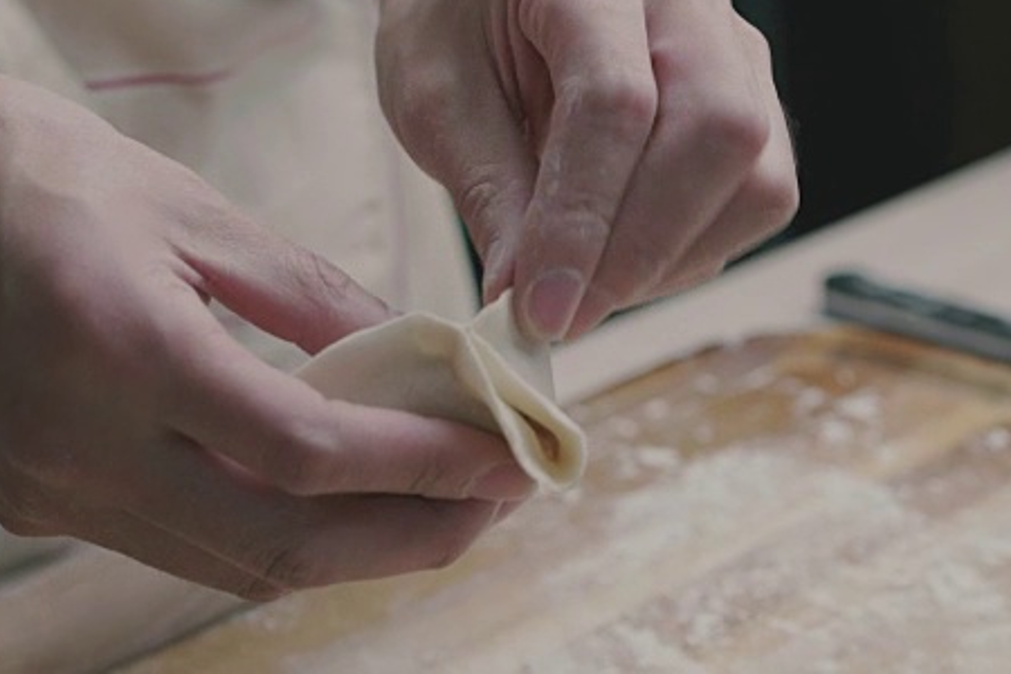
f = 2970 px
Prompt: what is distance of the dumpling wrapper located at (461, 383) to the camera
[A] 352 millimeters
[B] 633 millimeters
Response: B

